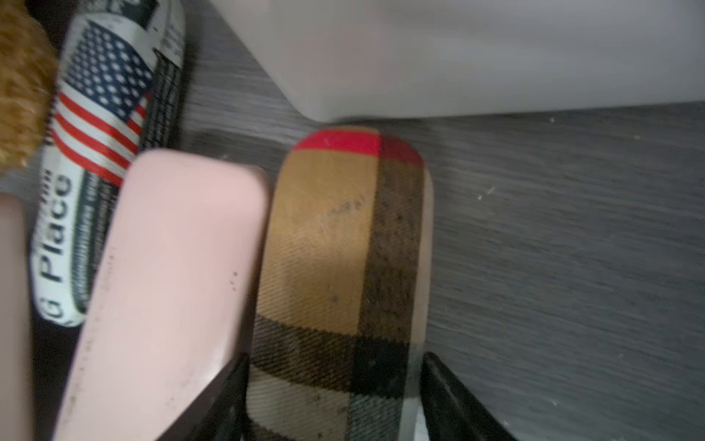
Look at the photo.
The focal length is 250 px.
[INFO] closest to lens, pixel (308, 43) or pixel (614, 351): Pixel (308, 43)
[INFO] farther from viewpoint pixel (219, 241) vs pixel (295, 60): Pixel (219, 241)
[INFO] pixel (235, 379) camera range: 7.2 cm
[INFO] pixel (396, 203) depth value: 7.5 cm
